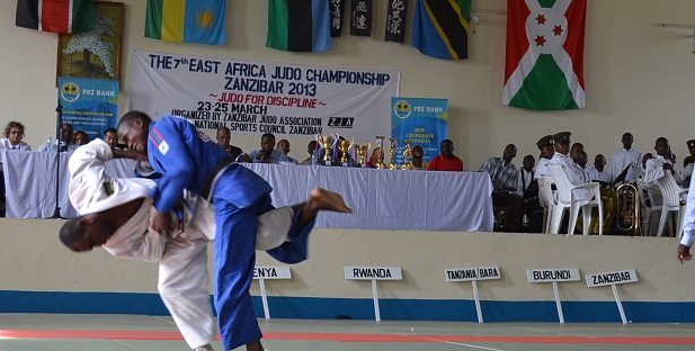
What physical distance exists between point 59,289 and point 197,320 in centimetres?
574

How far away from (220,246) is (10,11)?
11.0 m

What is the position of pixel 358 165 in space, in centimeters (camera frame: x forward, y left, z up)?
(1223, -13, 11)

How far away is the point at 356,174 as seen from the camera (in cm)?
1156

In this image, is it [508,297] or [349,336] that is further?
[508,297]

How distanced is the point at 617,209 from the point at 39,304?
6.87 m

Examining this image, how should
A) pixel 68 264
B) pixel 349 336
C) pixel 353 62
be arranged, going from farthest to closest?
pixel 353 62 > pixel 68 264 > pixel 349 336

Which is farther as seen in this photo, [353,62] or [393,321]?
[353,62]

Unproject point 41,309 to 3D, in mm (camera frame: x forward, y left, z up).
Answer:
(10540, 2916, -1283)

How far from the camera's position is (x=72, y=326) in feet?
28.8

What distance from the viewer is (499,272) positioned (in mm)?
11578

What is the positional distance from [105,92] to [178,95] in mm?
1008

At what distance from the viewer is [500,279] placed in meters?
11.6

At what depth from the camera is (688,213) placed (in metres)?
6.39

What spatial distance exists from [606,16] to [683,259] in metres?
11.5

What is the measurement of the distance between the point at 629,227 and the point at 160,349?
7875mm

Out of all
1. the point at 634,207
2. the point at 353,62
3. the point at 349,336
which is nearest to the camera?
the point at 349,336

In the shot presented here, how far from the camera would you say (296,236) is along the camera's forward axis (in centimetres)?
540

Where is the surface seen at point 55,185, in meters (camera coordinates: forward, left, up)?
(10.84, 2.86, -0.09)

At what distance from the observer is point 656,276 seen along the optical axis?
12.1 m

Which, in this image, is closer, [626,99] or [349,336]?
[349,336]

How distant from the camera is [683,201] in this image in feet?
42.9

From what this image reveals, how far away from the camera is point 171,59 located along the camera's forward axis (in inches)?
610
